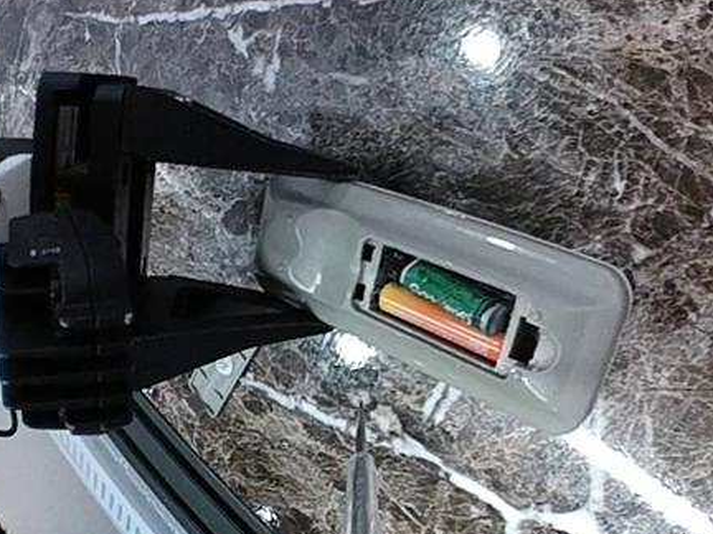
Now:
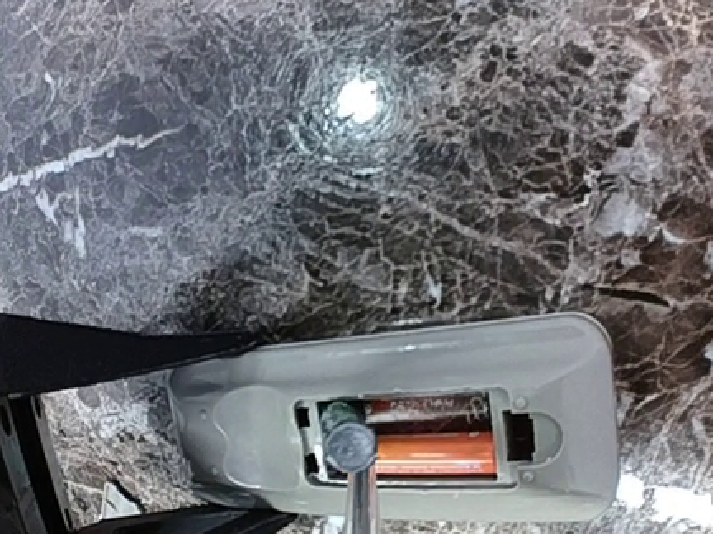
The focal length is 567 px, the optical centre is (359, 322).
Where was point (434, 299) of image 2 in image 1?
[617, 192]
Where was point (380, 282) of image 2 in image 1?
[572, 167]
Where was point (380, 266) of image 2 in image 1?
[576, 153]
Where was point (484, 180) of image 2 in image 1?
[682, 105]
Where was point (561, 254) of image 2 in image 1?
out of view
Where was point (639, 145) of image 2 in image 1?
out of view
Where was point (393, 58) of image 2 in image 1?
out of view
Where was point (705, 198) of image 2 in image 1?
out of view
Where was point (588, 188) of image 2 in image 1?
out of view
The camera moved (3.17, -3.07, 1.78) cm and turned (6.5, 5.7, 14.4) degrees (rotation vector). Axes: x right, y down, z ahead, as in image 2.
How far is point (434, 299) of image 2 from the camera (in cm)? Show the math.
In image 1: (617, 192)
Lens distortion: too large to triangulate
Depth ≈ 14.6 cm
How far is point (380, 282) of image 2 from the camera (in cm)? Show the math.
In image 1: (572, 167)
Lens distortion: too large to triangulate
Depth ≈ 15.2 cm
